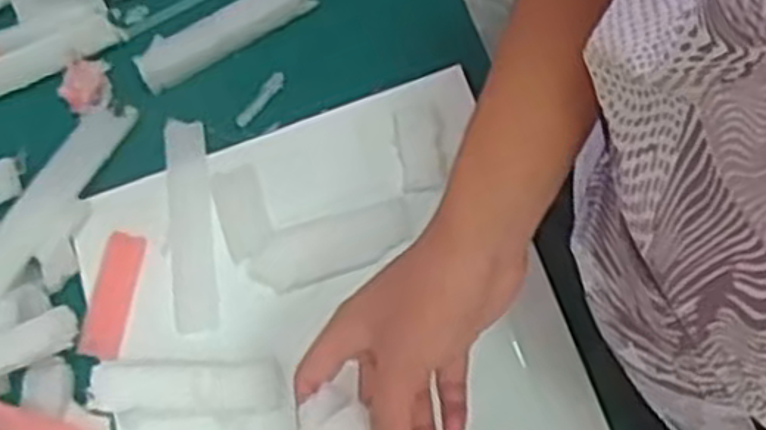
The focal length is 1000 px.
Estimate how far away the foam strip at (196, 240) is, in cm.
69.8
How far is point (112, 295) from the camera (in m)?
0.67
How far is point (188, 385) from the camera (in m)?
0.64
